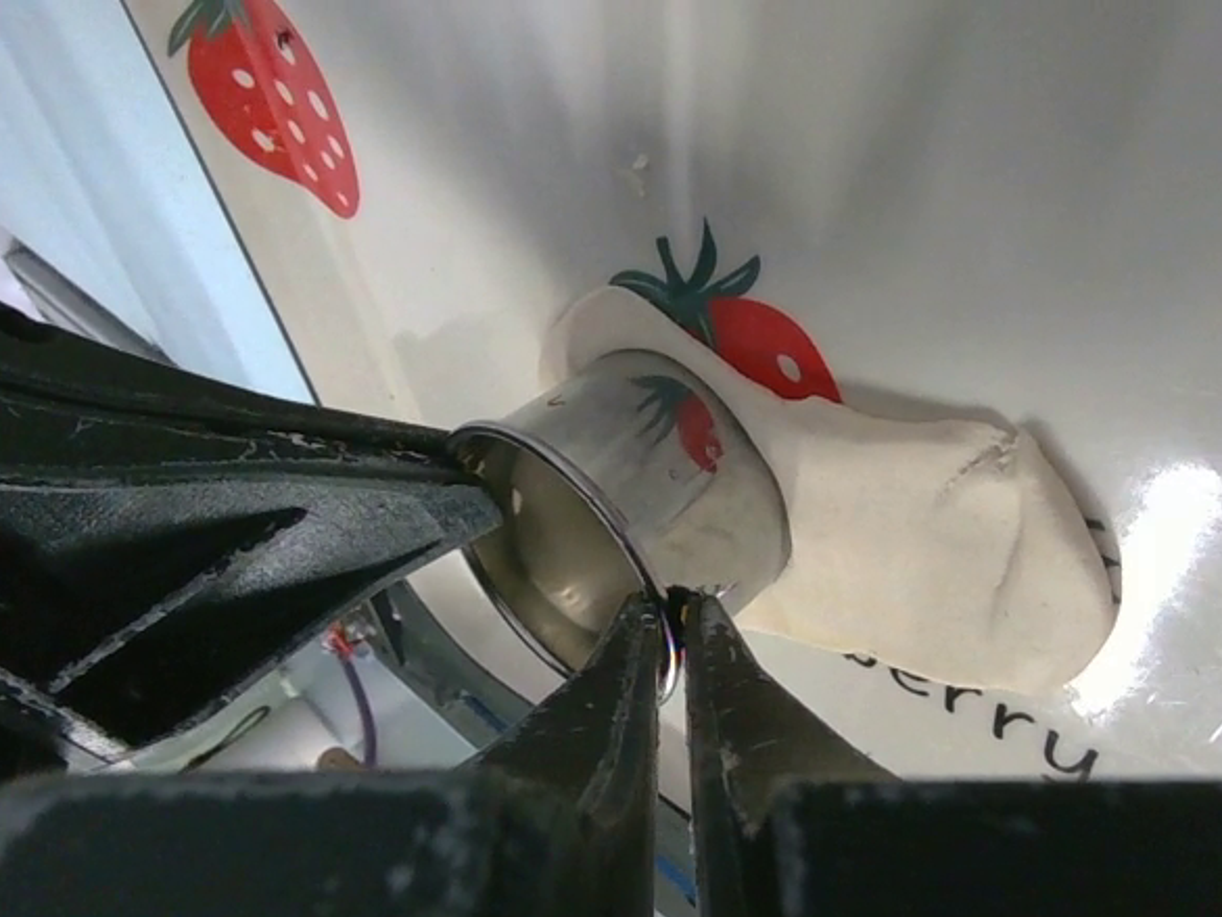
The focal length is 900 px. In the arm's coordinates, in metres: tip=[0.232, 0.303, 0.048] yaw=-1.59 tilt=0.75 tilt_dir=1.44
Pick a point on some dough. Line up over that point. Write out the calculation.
Dough: at (945, 579)
Spot straight below the gripper: (742, 550)
Gap right in the picture ≈ 0.032 m
Gap up in the picture ≈ 0.009 m (measured parallel to the ground, though from here the point appears below the landing spot)
Picture right, in the arm's axes = (cos(yaw), sin(yaw)) = (cos(-1.59), sin(-1.59)) = (-0.019, -1.000)
Picture up, in the arm's axes = (-sin(yaw), cos(yaw)) = (1.000, -0.019)
Move = gap right * picture right + gap up * picture up = 0.032 * (-0.019, -1.000) + 0.009 * (1.000, -0.019) = (0.008, -0.032) m
Goal = tip + move = (0.232, 0.303) + (0.008, -0.032) = (0.240, 0.271) m
Distance to move = sqrt(0.008^2 + (-0.032)^2) = 0.033 m
Already lined up (within 0.02 m)? 0.033 >= 0.02, so no
